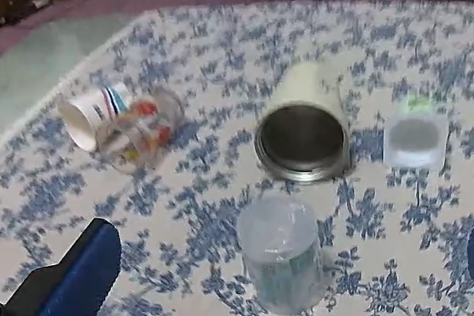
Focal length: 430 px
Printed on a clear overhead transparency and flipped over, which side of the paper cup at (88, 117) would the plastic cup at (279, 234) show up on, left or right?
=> left
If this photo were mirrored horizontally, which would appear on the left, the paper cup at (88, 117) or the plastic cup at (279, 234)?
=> the plastic cup
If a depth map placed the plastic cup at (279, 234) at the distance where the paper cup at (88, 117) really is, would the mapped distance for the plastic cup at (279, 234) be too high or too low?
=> too high
